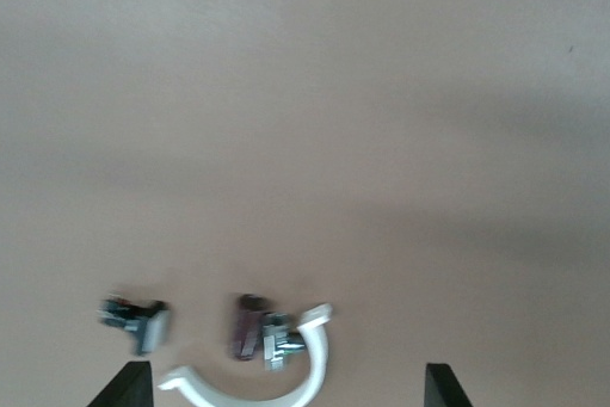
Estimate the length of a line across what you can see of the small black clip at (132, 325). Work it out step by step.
True size: about 6.7 cm
Edges: (100, 322), (168, 330)
Apparent size = sqrt((168 - 100)^2 + (330 - 322)^2) = 68 px
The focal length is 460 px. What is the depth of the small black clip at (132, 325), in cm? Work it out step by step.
Depth = focal length * true size / apparent size = 460 * 6.7 / 68 = 45.3 cm
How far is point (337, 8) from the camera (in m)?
0.36
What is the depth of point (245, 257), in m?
0.45
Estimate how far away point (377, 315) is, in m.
0.46
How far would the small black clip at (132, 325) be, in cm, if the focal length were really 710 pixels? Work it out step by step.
Depth = focal length * true size / apparent size = 710 * 6.7 / 68 = 70.0 cm
